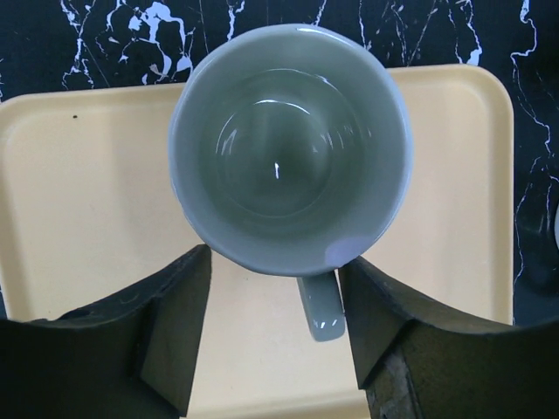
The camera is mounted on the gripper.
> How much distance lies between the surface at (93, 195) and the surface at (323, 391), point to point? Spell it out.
Nineteen centimetres.
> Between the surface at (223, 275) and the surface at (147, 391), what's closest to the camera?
The surface at (147, 391).
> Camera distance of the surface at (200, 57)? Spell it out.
Twenty centimetres.
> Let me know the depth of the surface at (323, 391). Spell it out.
Twenty-three centimetres.
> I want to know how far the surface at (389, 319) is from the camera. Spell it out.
Eight centimetres.
